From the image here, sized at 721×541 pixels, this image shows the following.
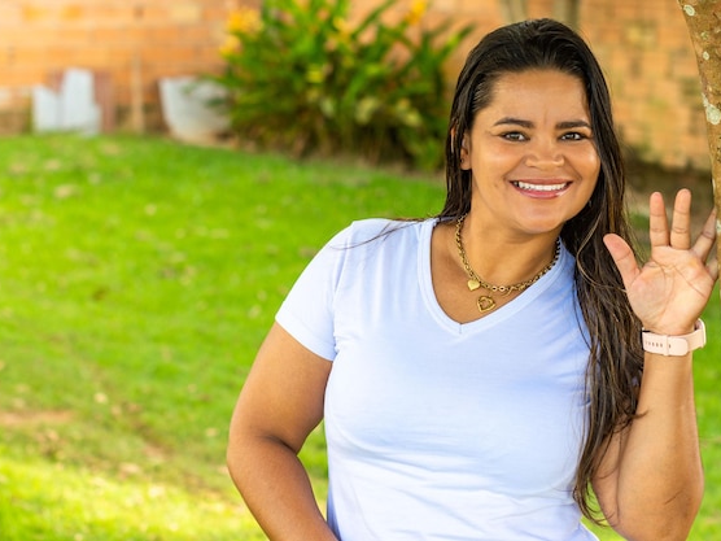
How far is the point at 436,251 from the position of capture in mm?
3662

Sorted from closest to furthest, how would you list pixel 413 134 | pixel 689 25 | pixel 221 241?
1. pixel 689 25
2. pixel 221 241
3. pixel 413 134

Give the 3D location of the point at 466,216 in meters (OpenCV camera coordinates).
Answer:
(0.20, -0.10, 3.72)

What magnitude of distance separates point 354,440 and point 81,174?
11.0 m

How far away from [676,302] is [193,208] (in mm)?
10089

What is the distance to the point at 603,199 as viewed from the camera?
11.4 ft

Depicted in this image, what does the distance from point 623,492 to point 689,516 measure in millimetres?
128

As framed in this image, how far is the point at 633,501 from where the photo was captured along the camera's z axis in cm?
331

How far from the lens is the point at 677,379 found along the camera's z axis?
10.5 feet

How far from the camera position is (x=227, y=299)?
35.3ft

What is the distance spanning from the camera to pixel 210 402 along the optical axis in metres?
8.70

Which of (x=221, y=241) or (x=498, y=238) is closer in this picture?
(x=498, y=238)

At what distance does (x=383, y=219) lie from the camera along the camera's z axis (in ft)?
12.3

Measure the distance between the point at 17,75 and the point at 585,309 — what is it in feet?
42.7

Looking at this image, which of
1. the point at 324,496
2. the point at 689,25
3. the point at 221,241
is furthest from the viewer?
the point at 221,241

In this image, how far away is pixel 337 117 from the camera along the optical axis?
48.9 feet

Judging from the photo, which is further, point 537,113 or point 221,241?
point 221,241

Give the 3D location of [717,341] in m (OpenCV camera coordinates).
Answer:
(1.82, 0.36, 9.93)

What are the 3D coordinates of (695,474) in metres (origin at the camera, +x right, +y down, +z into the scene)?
(0.57, 0.34, 3.29)

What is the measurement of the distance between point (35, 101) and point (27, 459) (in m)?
9.12

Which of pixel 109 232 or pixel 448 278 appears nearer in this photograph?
pixel 448 278

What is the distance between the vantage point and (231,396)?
28.9ft

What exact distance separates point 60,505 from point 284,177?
770cm
